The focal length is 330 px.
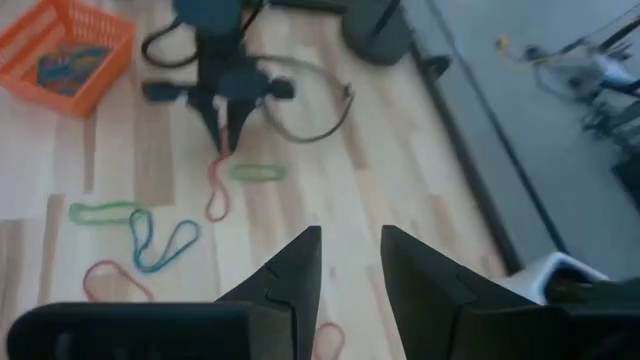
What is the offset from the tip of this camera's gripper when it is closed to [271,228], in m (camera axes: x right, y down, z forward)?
(-0.077, 0.043, 0.328)

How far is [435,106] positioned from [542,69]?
2435 mm

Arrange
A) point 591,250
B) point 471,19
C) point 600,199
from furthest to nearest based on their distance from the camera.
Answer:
point 471,19 → point 600,199 → point 591,250

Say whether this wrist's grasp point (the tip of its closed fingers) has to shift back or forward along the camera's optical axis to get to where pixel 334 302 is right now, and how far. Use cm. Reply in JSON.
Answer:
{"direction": "forward", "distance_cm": 31.1}

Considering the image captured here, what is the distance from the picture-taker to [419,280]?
75mm

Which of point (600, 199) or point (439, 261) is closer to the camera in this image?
point (439, 261)

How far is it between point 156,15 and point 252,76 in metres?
0.308

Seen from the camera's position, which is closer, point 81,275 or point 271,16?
point 81,275

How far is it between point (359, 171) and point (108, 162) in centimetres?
35.2

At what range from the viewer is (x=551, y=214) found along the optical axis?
191.1cm

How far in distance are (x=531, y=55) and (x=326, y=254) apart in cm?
289.1

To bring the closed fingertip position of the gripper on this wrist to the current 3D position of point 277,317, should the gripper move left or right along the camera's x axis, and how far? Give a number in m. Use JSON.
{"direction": "left", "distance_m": 0.017}

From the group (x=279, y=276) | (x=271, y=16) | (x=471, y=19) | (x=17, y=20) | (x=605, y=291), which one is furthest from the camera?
(x=471, y=19)

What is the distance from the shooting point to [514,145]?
2.075m

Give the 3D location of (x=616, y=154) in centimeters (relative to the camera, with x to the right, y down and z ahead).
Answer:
(207.2, -19.9, 225.3)

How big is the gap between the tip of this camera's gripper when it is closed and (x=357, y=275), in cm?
35.6

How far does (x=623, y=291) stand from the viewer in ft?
1.052

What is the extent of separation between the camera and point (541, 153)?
6.983 feet

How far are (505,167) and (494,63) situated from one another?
864mm

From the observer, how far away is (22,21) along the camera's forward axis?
15.77 inches

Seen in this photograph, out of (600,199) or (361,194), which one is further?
(600,199)

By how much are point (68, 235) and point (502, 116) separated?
2.398 m

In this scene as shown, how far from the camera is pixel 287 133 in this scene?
1.688 ft

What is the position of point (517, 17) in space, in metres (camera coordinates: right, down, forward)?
(1.606, -1.351, 2.626)

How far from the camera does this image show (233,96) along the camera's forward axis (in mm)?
397

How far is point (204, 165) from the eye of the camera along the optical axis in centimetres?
44.7

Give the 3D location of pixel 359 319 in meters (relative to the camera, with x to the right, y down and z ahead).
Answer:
(0.050, 0.177, 0.420)
